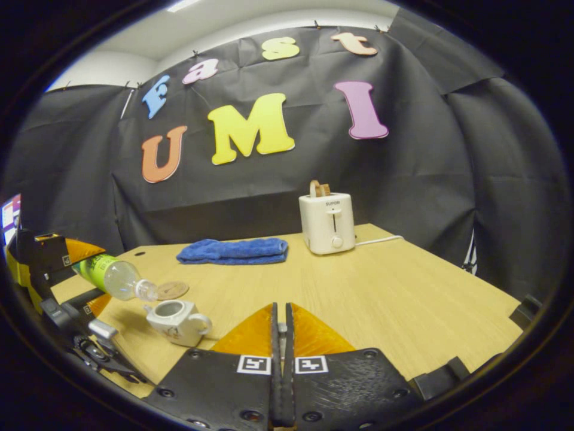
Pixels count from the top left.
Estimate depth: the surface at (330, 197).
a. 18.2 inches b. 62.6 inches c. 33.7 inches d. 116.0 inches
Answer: a. 18.2 inches
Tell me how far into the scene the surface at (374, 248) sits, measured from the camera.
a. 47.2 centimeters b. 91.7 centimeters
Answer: a. 47.2 centimeters
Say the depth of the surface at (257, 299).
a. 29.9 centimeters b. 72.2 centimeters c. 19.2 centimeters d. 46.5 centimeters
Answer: a. 29.9 centimeters
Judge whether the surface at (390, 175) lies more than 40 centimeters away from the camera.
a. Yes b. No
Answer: a. Yes
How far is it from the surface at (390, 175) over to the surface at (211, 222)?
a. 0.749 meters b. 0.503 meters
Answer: a. 0.749 meters
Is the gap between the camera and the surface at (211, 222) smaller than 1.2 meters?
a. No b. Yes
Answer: b. Yes
